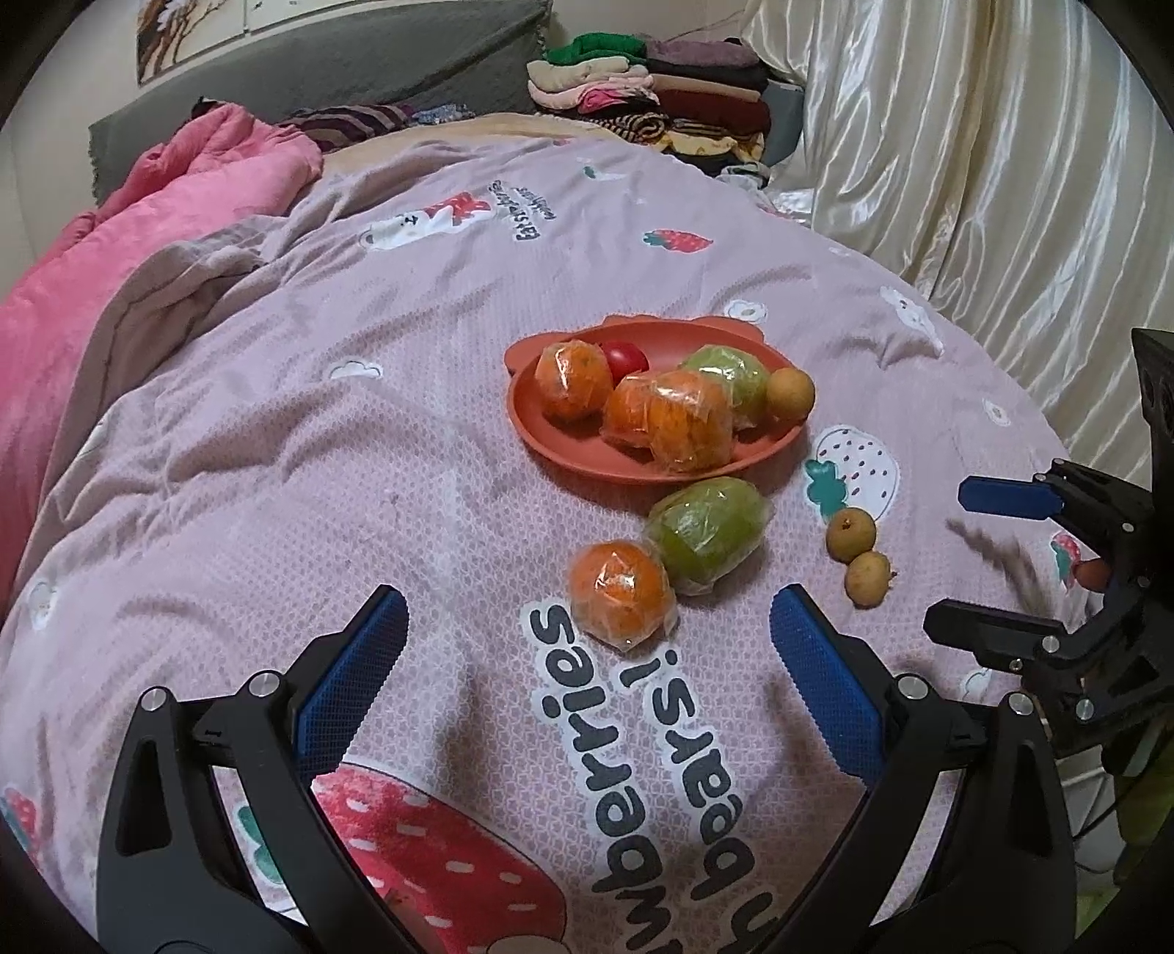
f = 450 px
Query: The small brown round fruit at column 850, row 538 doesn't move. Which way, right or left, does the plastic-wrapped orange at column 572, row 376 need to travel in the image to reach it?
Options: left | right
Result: right
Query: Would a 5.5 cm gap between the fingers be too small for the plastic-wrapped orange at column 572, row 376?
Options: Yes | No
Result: No
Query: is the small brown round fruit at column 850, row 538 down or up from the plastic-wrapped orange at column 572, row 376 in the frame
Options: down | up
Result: down
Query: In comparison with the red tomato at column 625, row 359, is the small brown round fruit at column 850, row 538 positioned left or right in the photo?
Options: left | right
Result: right
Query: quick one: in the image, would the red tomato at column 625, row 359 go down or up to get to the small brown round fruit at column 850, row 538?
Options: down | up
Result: down
